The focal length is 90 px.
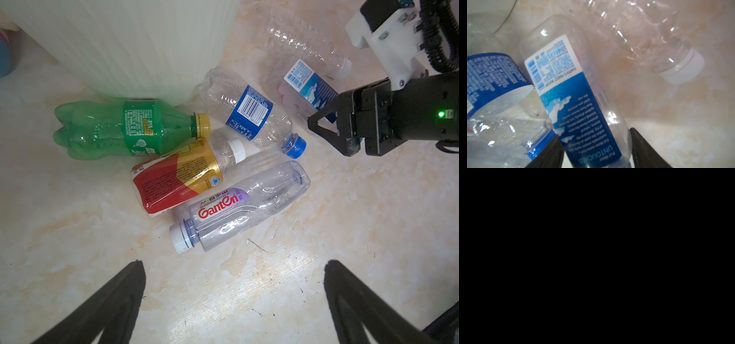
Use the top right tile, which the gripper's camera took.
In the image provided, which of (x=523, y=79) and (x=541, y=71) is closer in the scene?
(x=541, y=71)

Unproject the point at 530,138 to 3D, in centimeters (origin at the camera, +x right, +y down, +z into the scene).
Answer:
(-7.2, 5.9, 10.2)

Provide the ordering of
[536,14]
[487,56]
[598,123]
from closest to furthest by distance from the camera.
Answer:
[598,123], [487,56], [536,14]

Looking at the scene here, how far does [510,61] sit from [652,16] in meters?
0.163

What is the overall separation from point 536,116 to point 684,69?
177mm

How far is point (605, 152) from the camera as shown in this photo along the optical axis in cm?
6.3

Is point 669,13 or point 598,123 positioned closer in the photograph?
point 598,123

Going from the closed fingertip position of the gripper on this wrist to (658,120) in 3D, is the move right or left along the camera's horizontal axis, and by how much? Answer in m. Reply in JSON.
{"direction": "right", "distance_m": 0.074}

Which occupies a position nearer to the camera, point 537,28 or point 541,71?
point 541,71

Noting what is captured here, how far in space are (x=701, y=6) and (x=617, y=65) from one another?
3.92 inches

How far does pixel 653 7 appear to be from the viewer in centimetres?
10.1

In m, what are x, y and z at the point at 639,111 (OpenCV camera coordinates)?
(0.052, 0.035, 0.114)

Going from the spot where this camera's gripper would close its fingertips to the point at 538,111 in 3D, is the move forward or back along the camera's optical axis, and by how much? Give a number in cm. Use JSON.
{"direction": "forward", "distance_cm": 3.8}

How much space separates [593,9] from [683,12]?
0.315 feet

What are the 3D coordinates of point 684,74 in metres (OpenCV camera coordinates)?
(0.073, -0.004, 0.079)

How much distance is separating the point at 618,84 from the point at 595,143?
2.65 inches

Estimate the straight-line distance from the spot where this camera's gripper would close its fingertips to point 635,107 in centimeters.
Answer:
5.5

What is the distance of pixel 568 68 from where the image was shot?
0.219ft

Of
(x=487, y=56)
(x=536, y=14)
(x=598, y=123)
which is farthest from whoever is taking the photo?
(x=536, y=14)

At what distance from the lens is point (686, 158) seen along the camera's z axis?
0.111m

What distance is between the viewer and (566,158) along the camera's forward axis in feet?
0.440

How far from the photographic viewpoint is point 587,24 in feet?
0.369

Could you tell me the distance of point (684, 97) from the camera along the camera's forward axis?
10.6cm

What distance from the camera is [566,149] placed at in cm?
6.7

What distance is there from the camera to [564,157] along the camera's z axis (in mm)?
134

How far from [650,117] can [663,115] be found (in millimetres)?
15

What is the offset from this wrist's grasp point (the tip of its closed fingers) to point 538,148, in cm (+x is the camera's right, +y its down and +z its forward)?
(-6.1, 1.7, 0.5)
